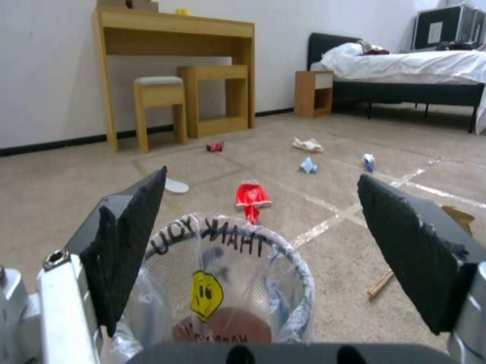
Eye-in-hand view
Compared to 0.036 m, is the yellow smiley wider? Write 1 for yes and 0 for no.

1

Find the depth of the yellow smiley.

0.398 m.

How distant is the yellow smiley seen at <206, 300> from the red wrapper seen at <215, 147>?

1.522 m.

